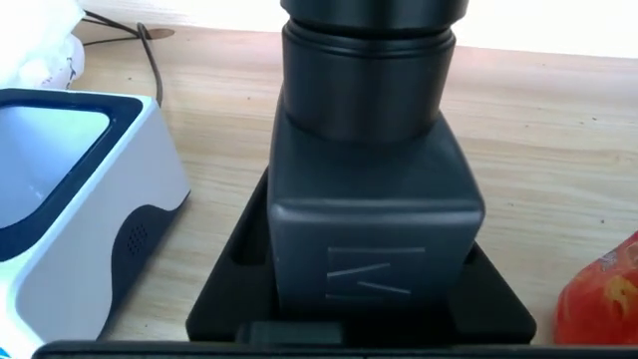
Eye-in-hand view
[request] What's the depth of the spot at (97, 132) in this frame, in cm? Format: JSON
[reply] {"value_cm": 15.3}
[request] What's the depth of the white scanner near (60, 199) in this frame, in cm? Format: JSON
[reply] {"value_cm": 12.0}
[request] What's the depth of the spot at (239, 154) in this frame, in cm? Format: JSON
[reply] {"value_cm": 24.7}
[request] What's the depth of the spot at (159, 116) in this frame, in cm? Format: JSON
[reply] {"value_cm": 16.5}
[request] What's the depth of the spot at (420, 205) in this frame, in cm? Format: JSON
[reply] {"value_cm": 5.5}
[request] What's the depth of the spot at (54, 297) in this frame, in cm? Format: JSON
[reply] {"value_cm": 11.3}
